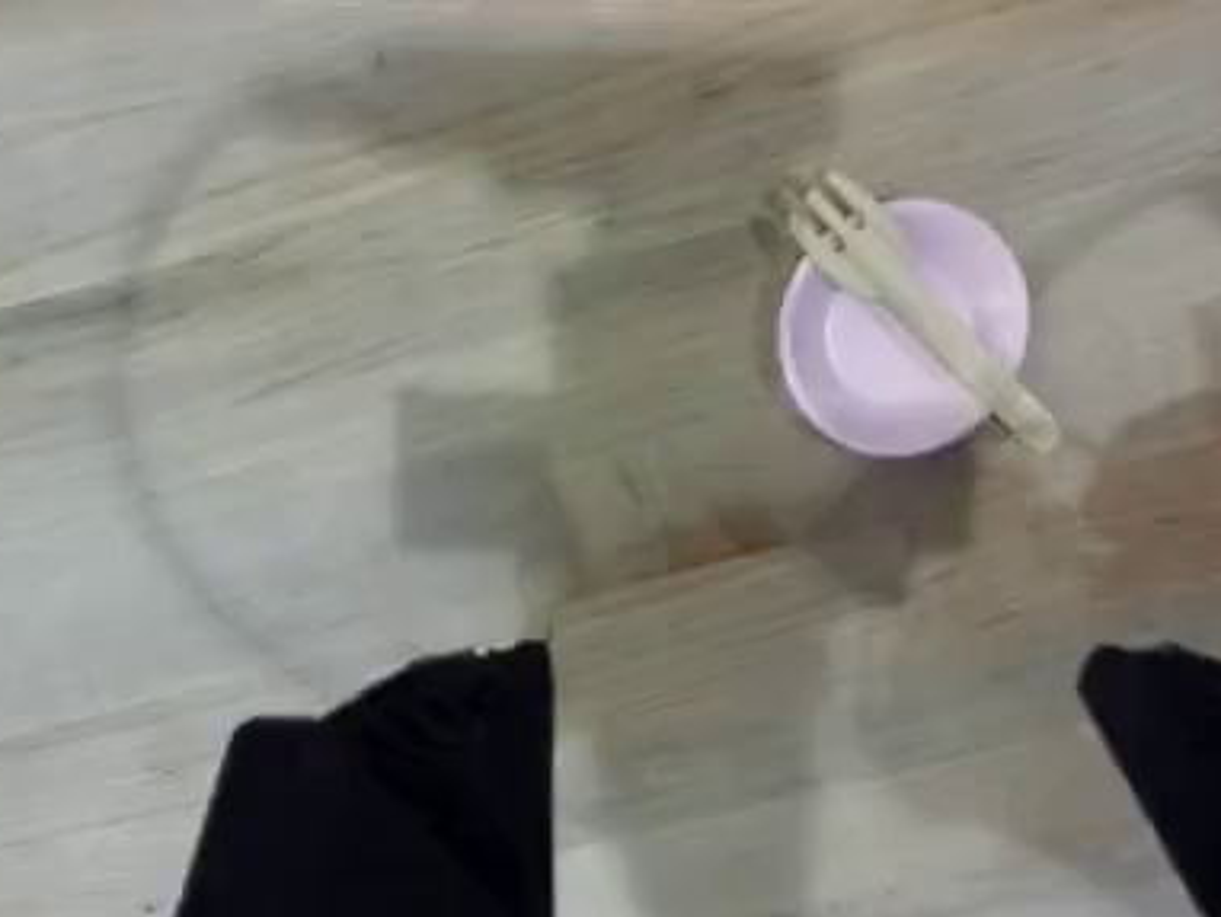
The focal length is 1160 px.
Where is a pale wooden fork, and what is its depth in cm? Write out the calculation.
Position in the image: (839, 225)
Opposite edges: (793, 181), (1055, 443)
Span in the image = sqrt((1055 - 793)^2 + (443 - 181)^2) = 371 px
Physical span: about 11.7 cm
Distance = focal length * physical span / span in the image = 1160 * 11.7 / 371 = 36.6 cm
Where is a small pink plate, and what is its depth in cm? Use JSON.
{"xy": [880, 400], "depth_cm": 37.9}
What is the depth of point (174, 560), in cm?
39.1
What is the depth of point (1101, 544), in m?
0.40
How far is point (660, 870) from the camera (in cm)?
42.6
